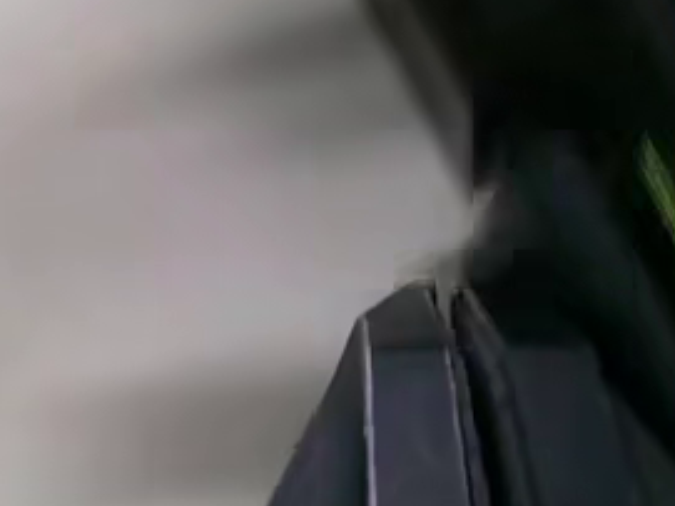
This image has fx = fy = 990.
**depth from camera for the spot at pixel column 148, row 497
Measure in centimeters.**
10.8 centimetres

**Tell me the distance from the viewpoint to the spot at pixel column 250, row 66. Measure in centimeters.**
12.2 centimetres

**Which of these is closer to the viewer: the spot at pixel column 180, row 439 or the spot at pixel column 613, row 270?**
the spot at pixel column 613, row 270

